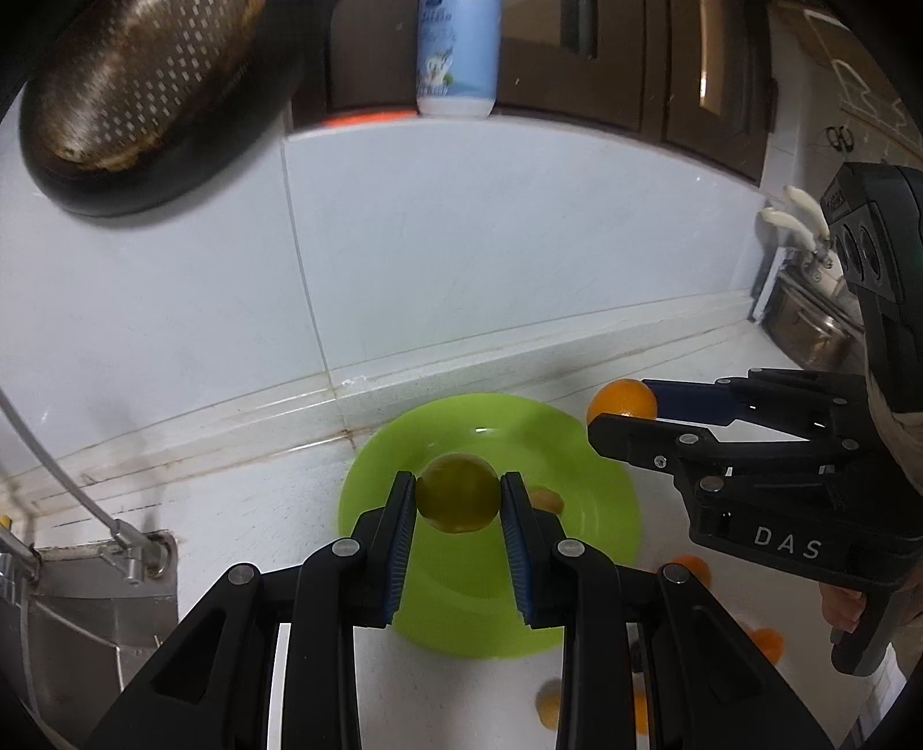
[request] What's the minimum gripper opening that fits around the small yellow-green fruit?
Options: 42 mm | 27 mm
[reply] 27 mm
[request] Find the depth of the small yellow-green fruit.
Options: 107 mm | 235 mm | 22 mm | 49 mm
[reply] 107 mm
[request] How far apart, point to point, are the small yellow-green fruit near (456, 491) and the lime-green plate near (461, 611)?
Options: 212 mm | 83 mm | 133 mm | 339 mm
[reply] 133 mm
